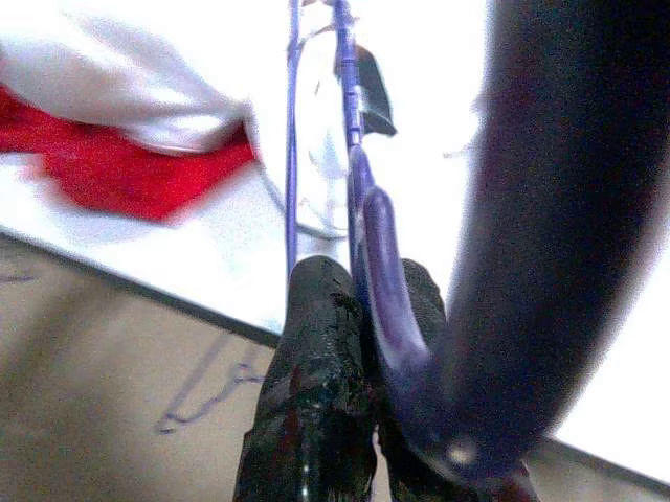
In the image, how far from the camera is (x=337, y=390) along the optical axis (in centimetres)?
6.0

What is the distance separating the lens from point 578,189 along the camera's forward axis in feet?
0.21

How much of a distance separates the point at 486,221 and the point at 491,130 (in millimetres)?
15

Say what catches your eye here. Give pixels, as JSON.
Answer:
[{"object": "thin purple hanger", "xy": [381, 261]}]

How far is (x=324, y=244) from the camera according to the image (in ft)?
0.63

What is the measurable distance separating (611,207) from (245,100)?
0.15 m

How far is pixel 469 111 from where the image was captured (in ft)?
0.74

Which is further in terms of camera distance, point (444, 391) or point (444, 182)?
point (444, 182)

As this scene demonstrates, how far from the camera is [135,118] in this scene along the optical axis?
17.3 centimetres

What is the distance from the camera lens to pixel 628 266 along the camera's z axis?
0.09 metres

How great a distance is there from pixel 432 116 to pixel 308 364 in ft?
0.57

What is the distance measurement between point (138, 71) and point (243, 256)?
0.295 feet

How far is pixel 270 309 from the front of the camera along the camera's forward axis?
184 millimetres

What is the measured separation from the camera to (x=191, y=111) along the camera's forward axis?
0.18 m

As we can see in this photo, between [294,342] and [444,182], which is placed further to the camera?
[444,182]

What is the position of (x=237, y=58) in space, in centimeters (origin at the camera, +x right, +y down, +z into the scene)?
(-4.3, -8.0, 17.7)

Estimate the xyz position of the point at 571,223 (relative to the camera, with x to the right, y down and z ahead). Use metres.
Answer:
(0.037, -0.004, 0.066)

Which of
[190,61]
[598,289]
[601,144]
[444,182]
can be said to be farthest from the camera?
[444,182]
